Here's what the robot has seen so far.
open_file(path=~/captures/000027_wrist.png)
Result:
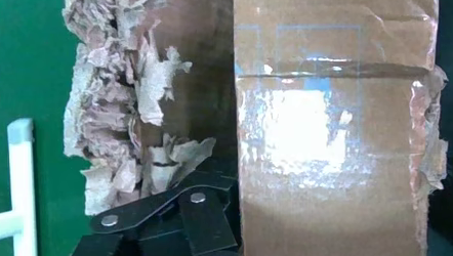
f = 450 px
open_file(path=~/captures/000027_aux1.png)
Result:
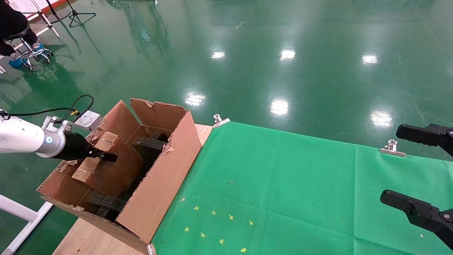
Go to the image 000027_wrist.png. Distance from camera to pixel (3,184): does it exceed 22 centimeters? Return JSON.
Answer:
{"estimate": true}
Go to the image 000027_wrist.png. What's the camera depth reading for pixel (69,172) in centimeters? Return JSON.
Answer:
{"estimate_cm": 39.7}
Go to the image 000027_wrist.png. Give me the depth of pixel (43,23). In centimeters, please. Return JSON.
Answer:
{"estimate_cm": 38.5}
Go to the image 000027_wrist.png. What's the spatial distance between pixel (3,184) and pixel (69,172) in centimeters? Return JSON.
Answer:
{"estimate_cm": 6.9}
